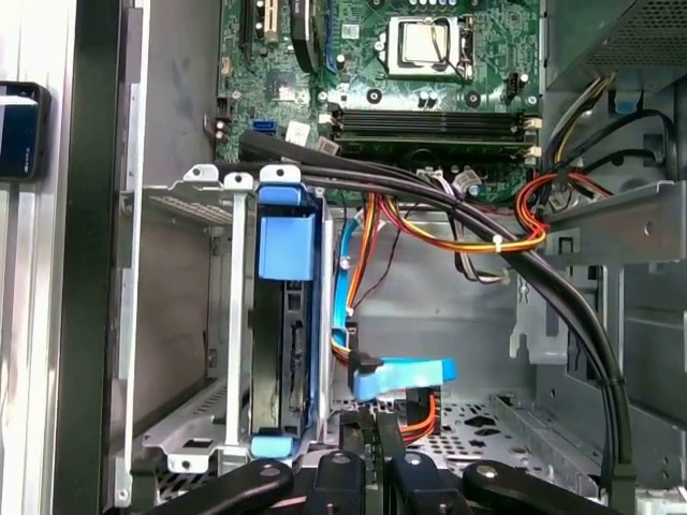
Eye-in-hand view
**Tell me the distance from the viewpoint to the surface at (83, 69). [centimetres]**
approx. 16.8 cm

**Where along the depth axis is the disk at (283, 354), counting from the camera? [centimetres]**
approx. 18.4 cm

**What distance separates the surface at (92, 177) from the camera? [centimetres]**
approx. 16.6 cm

**Tell me how far into the scene the surface at (151, 498) sits, measured from the camera. [centimetres]**
approx. 16.7 cm

**Of the surface at (37, 123) and the surface at (129, 113), which sits deeper in the scene?**
the surface at (37, 123)

